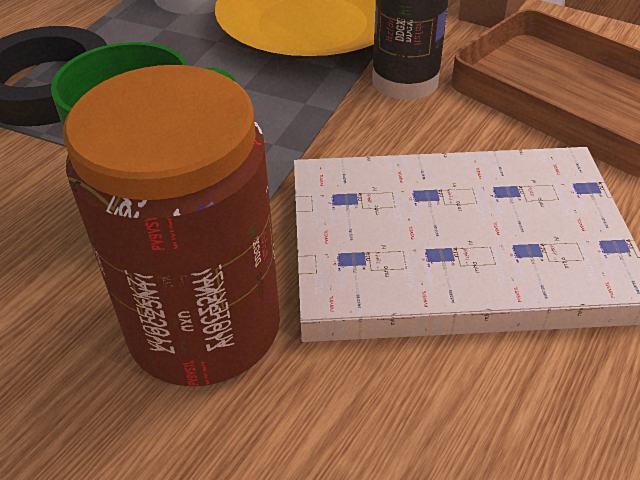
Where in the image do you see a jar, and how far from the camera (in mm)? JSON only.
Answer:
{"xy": [178, 218], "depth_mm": 292}

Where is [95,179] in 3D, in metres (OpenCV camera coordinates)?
(-0.091, -0.025, 0.287)

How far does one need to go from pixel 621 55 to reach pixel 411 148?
0.205 m

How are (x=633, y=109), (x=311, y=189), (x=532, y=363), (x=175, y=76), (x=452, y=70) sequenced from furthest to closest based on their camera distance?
(x=452, y=70) > (x=633, y=109) > (x=311, y=189) > (x=532, y=363) > (x=175, y=76)

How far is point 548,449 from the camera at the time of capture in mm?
357

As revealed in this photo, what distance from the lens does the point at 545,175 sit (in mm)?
474

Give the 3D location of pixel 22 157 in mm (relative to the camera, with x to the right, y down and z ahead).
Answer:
(-222, -61, 527)

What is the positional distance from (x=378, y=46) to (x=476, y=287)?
0.773ft

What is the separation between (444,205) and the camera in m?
0.455

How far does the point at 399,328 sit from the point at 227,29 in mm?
333

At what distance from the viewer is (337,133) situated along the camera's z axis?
21.32 inches

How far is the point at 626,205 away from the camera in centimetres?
48.1

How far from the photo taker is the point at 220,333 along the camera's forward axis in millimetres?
353

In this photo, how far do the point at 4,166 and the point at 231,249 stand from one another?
0.284m

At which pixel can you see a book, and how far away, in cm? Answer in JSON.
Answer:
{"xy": [461, 245], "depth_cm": 43.0}

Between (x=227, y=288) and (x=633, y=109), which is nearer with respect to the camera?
(x=227, y=288)

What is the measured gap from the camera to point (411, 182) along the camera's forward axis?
47.1 centimetres

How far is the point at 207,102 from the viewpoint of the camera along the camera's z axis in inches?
12.26

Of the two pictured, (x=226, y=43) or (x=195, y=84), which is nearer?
(x=195, y=84)
